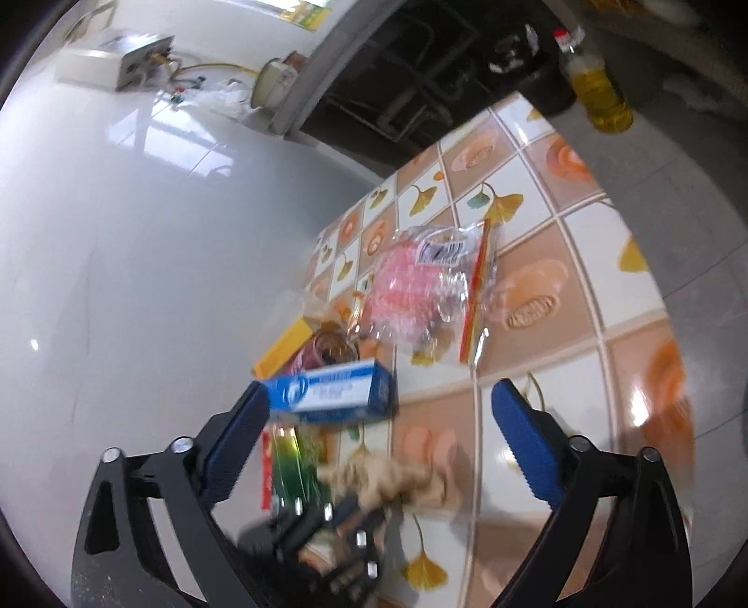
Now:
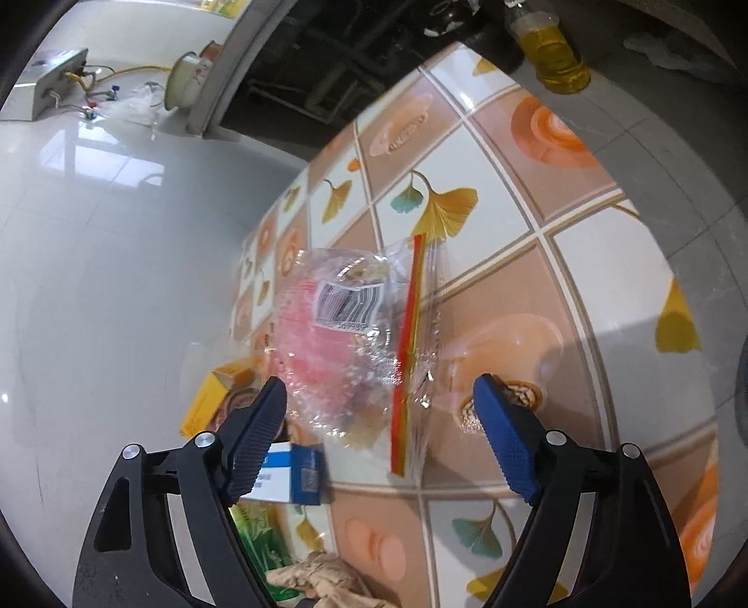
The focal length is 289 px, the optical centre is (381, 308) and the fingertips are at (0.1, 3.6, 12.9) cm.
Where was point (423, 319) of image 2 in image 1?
[487, 267]
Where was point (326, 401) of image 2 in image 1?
[414, 319]
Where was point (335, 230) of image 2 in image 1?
[422, 219]
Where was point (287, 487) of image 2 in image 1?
[367, 391]
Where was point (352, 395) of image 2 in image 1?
[436, 310]
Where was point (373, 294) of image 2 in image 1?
[458, 247]
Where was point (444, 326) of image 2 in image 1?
[499, 272]
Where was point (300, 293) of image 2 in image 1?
[402, 250]
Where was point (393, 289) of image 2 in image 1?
[470, 247]
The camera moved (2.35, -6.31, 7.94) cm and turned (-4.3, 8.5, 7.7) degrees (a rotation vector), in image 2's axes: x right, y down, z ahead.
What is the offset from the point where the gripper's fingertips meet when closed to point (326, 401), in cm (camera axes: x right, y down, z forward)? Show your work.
Match in image 1: (414, 319)
Lens distortion: small
With the camera's turn undone = (414, 319) rotated by (4.3, -8.5, -7.7) degrees = (371, 296)
Shift in y = 296 - 401 = -105 px
Pixels from centre = 296 - 308 = -12 px
Depth = (focal length * move down - pixels from centre * move ahead) / shift = (289 * (-6.31) - (-12) * 7.94) / (-105) = (-1823.59 - (-95.28)) / (-105) = -1728.31 / (-105) = 16.5 cm
Right of the camera ~ -3.3 cm
Down from the camera ~ 5.5 cm
From the fingertips = (right, down, depth) - fingertips = (-3.3, 5.5, 16.5) - (0.1, 3.6, 12.9) = (-3.4, 1.9, 3.6) cm
Is that point where the fingertips would close? no
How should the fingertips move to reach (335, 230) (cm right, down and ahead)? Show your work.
Match in image 1: (422, 219)
Lens distortion: small
With the camera's turn undone = (422, 219) rotated by (4.3, -8.5, -7.7) degrees = (366, 193)
Shift in y = 193 - 230 = -37 px
Pixels from centre = 193 - 308 = -115 px
Depth = (focal length * move down - pixels from centre * move ahead) / shift = (289 * (-6.31) - (-115) * 7.94) / (-37) = (-1823.59 - (-913.1)) / (-37) = -910.49 / (-37) = 24.6 cm
Right of the camera ~ -4.1 cm
Down from the camera ~ -6.9 cm
From the fingertips = (right, down, depth) - fingertips = (-4.1, -6.9, 24.6) - (0.1, 3.6, 12.9) = (-4.2, -10.5, 11.7) cm
Is that point where the fingertips would close? no
